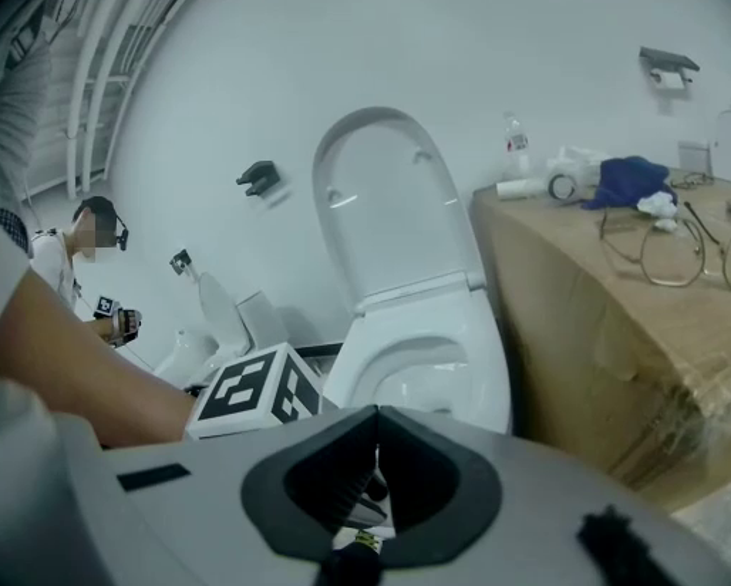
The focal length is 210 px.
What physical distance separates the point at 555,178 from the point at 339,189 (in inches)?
20.00

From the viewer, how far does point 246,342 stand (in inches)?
38.20

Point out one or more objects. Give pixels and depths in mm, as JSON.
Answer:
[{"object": "lid", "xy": [381, 212], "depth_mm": 550}]

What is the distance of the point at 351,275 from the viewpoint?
0.63 meters

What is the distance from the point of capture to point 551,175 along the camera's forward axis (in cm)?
28.0

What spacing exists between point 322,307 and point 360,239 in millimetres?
670

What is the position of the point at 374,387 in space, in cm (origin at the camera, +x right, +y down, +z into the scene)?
(2.2, 25.2, 54.2)

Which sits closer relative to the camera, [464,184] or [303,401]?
[303,401]

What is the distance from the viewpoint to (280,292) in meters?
1.23

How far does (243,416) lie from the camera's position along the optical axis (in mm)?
98

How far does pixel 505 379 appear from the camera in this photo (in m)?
0.28

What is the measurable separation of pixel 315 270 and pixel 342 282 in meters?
0.49

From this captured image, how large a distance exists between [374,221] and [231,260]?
1.11 metres

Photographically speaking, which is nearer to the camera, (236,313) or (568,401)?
(568,401)

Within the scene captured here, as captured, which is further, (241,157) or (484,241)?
(241,157)

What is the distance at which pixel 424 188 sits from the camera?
49.1 cm

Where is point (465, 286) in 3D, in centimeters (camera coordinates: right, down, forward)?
(24.9, -1.7, 49.9)

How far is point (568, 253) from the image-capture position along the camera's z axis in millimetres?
131
